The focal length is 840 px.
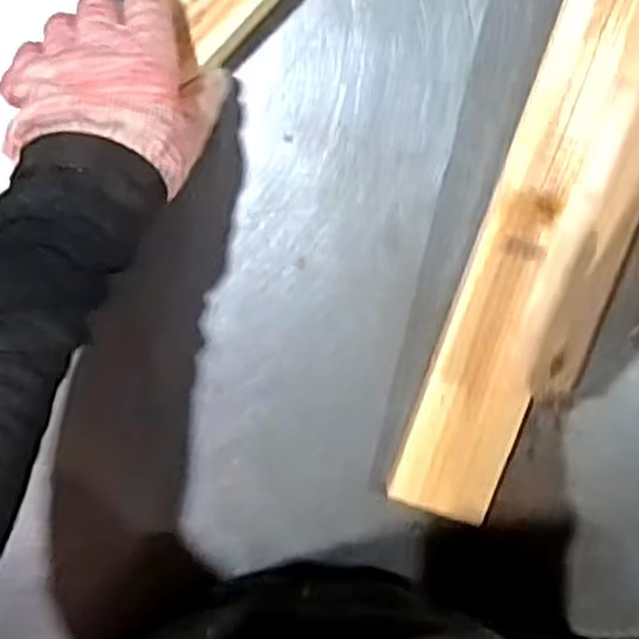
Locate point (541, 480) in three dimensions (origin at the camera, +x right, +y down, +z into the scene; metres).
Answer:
(0.136, 0.095, 0.525)

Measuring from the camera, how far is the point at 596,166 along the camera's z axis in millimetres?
420

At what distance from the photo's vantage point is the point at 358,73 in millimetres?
480

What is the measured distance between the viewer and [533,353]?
44.4cm

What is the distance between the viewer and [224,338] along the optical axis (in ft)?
1.679

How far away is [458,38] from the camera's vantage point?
47.6cm

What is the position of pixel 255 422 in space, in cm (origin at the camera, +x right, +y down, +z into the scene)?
(-3.6, 5.7, 52.2)

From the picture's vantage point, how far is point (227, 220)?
49.4 centimetres

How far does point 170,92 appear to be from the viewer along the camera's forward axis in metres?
0.414

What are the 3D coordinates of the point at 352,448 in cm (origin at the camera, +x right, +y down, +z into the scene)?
(2.1, 7.3, 52.3)

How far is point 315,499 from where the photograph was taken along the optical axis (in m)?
0.526

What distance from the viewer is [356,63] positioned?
479 mm
